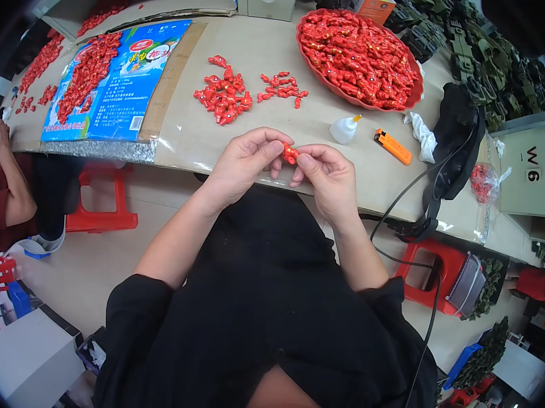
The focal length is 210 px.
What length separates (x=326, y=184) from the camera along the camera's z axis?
245mm

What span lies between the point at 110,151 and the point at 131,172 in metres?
0.83

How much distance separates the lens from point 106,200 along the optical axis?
1.04 meters

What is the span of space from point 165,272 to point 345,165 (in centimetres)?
28.7

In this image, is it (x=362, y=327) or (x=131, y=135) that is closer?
(x=362, y=327)

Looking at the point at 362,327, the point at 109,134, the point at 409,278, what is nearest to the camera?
the point at 362,327

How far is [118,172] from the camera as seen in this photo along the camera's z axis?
92.8 cm

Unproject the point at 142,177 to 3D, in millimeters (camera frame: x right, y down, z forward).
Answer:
(-708, -159, 985)

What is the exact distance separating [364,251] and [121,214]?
1136 millimetres

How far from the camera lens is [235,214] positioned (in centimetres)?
44.1

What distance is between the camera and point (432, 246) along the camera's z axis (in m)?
0.87

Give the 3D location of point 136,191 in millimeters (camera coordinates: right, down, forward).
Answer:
(-764, -89, 1004)

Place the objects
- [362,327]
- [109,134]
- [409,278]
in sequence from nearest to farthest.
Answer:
[362,327] → [109,134] → [409,278]

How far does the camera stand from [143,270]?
0.839 ft

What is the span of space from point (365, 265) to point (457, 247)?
102.8 centimetres

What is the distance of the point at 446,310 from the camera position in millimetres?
623

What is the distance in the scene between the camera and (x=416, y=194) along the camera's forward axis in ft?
1.02

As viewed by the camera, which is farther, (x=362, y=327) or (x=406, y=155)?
(x=406, y=155)

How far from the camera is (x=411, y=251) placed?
93.9 centimetres

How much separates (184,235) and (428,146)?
416 mm

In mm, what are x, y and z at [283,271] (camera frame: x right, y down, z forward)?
(14, 82, 245)

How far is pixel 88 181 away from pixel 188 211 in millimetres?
1425
